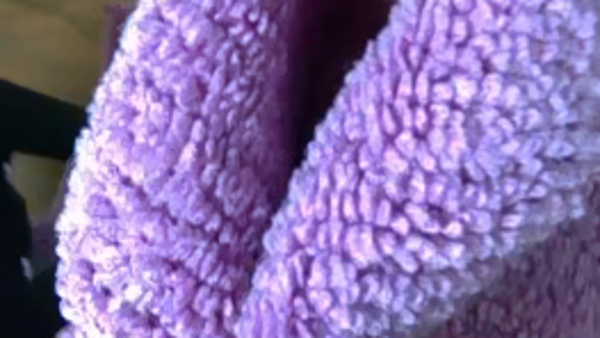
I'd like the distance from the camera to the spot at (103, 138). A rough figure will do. about 9 cm
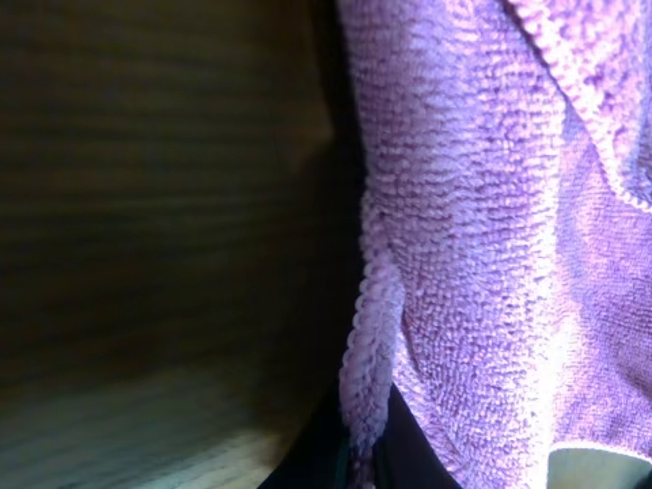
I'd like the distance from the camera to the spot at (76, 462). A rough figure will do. about 7 cm
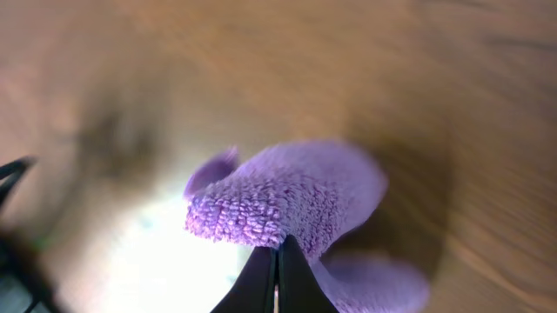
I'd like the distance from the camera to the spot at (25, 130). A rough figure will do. about 45 cm
